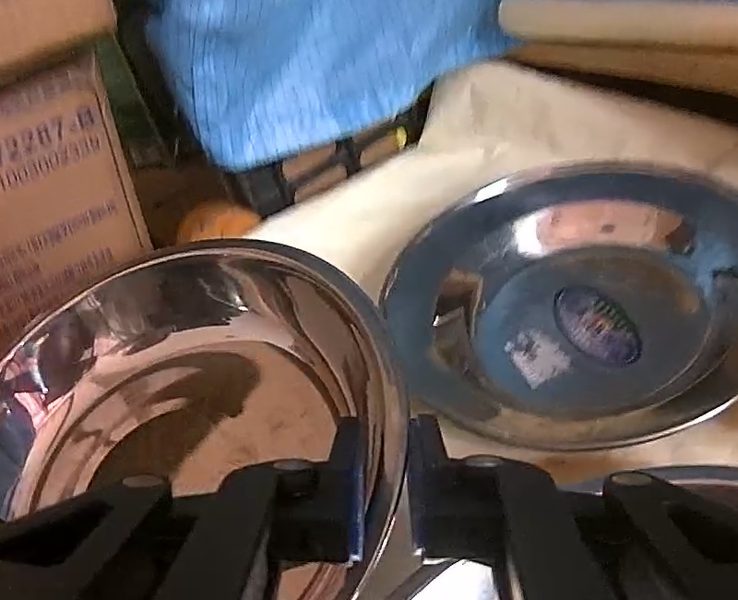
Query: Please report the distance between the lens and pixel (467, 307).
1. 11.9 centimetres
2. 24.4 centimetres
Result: 2
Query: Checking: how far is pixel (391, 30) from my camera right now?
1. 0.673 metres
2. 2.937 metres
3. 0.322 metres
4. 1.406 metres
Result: 3
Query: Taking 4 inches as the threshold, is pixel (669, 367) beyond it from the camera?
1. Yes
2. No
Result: 1
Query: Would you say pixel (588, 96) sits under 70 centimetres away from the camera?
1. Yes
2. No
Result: 1
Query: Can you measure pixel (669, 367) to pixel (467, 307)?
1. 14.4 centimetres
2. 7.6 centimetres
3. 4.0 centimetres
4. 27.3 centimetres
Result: 2
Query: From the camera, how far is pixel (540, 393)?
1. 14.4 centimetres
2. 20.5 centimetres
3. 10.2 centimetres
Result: 2
